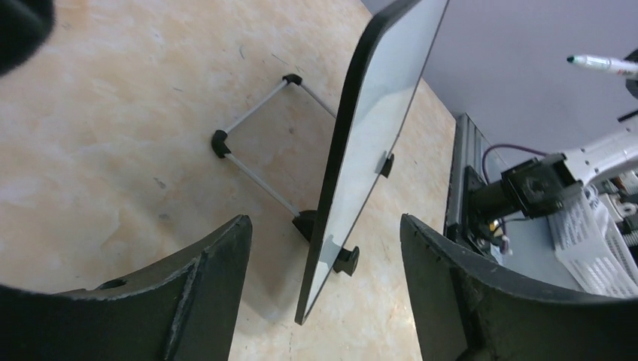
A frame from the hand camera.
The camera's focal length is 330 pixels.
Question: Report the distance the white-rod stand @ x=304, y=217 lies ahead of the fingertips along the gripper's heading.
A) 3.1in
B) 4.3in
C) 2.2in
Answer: A)

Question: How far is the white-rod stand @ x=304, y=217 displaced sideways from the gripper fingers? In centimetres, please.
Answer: Left: 1.8cm

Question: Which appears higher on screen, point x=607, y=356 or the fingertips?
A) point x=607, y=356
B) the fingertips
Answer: B)

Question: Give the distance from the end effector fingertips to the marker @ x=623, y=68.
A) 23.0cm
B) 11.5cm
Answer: A)

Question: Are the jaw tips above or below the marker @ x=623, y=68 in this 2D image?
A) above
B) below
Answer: B)

